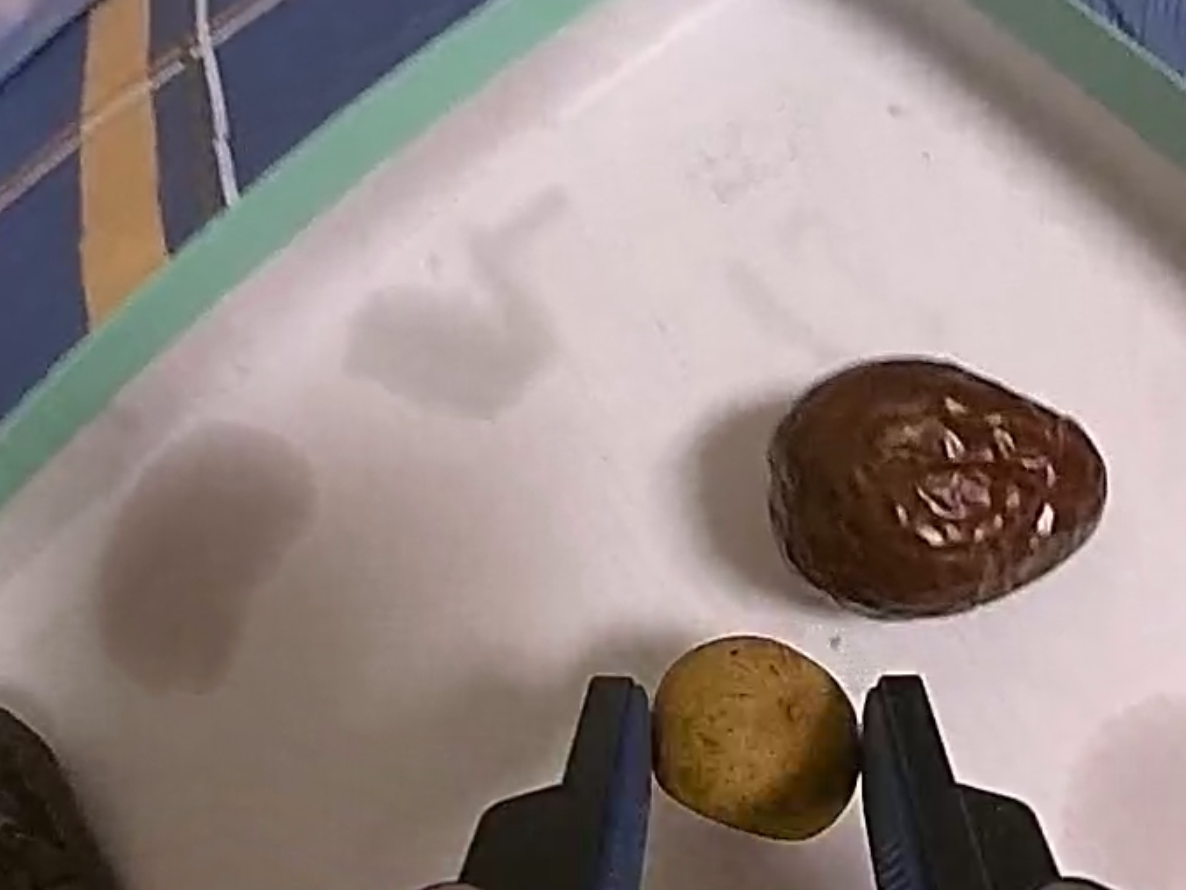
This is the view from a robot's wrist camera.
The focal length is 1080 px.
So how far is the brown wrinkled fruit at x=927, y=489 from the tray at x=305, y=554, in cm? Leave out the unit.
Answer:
11.4
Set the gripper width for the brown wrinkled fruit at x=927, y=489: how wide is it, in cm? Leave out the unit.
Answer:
4.5
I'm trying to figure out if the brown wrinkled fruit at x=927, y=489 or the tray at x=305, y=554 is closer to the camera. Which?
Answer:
brown wrinkled fruit
